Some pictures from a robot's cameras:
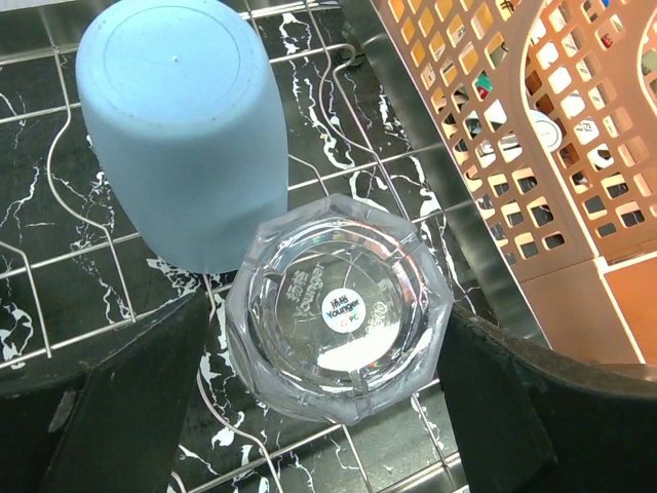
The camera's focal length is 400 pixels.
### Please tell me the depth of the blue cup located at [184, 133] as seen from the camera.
107 millimeters.

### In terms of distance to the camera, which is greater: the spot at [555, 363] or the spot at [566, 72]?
The spot at [566, 72].

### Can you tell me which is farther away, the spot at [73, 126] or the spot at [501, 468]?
The spot at [73, 126].

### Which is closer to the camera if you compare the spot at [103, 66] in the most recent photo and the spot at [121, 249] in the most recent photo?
The spot at [103, 66] in the most recent photo.

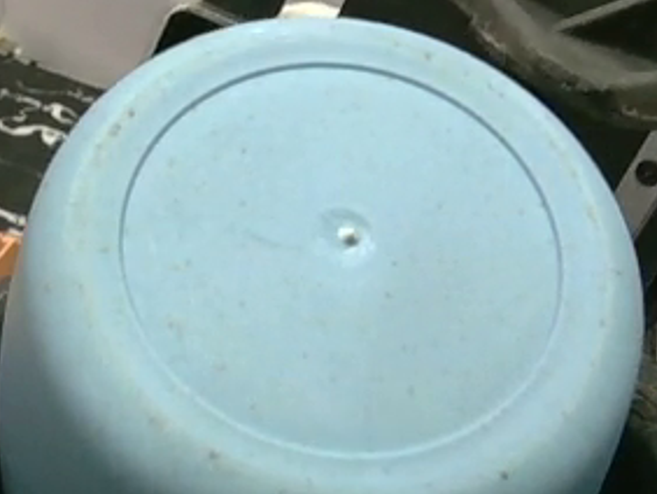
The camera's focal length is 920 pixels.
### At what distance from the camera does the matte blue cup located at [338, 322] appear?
82 millimeters.

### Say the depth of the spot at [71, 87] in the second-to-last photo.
269 millimeters.

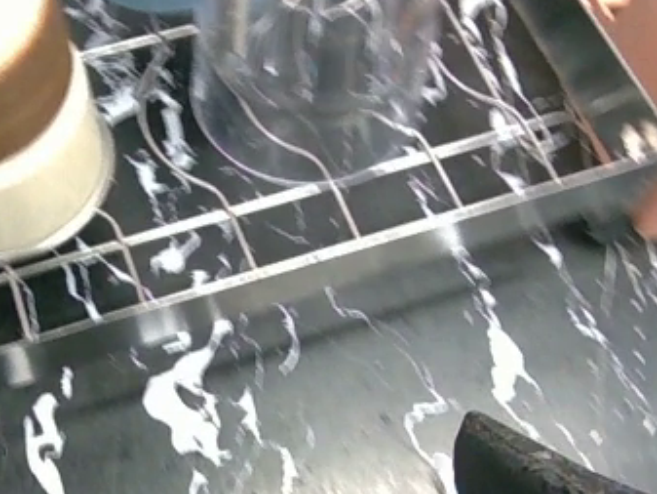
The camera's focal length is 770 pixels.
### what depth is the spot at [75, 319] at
288 millimeters.

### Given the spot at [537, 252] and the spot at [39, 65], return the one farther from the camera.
The spot at [537, 252].

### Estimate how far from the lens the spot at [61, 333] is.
210 millimeters.

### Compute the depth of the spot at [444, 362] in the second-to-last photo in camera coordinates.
82 millimeters.

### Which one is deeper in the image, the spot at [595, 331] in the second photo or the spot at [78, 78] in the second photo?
The spot at [78, 78] in the second photo.

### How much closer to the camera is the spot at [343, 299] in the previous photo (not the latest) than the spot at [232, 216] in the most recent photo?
232 millimeters.

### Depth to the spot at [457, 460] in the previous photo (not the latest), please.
77 millimeters.

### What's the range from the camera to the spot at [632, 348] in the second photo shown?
90 millimeters.

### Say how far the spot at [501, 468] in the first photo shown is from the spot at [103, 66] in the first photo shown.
140 millimeters.

